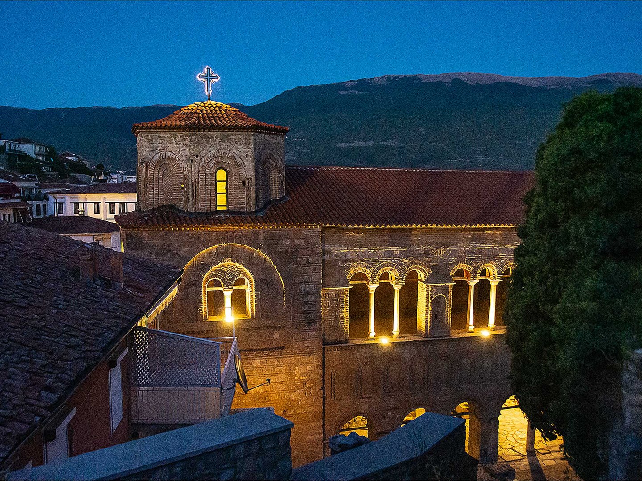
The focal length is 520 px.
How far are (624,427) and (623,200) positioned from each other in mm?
3031

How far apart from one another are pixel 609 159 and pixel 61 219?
1465 inches

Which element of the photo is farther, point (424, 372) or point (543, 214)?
point (424, 372)

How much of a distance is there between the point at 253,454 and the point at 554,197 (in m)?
6.48

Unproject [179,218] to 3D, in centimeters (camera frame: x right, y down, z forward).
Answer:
(-403, -63, 1498)

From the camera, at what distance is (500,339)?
17355mm

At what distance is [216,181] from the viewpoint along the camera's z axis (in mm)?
15753

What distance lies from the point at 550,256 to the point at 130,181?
157ft

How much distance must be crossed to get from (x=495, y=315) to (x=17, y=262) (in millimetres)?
14614

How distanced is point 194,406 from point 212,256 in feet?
23.7

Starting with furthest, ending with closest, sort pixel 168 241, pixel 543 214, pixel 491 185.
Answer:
pixel 491 185 → pixel 168 241 → pixel 543 214

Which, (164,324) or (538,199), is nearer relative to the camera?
(538,199)

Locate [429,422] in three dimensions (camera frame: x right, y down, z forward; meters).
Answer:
(1.33, 2.24, 6.41)

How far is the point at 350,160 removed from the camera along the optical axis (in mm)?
67057

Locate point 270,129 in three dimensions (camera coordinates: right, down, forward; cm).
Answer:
(-155, -341, 1605)

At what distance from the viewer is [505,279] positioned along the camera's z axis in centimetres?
1732

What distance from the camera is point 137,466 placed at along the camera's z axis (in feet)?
13.9

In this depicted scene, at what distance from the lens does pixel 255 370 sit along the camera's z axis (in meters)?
15.4

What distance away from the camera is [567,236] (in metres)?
8.43

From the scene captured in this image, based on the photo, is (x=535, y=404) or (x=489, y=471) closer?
(x=535, y=404)

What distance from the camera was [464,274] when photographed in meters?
17.9

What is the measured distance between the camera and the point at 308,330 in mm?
15708

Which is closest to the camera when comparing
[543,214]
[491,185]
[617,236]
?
[617,236]
